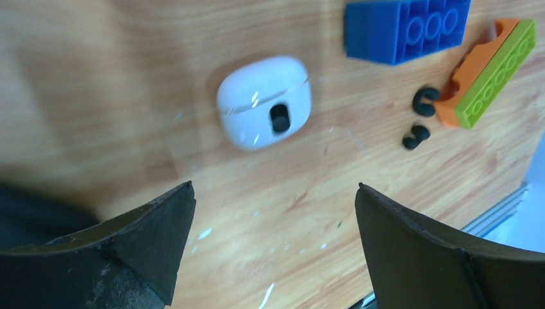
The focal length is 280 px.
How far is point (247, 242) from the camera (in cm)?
21.0
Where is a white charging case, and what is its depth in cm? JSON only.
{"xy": [263, 98], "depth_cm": 14.0}
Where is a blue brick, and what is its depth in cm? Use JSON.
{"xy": [398, 31], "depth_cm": 15.0}
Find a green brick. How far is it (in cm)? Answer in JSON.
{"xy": [502, 67], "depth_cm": 24.0}
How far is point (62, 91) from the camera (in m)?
0.12
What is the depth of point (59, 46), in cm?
11.0
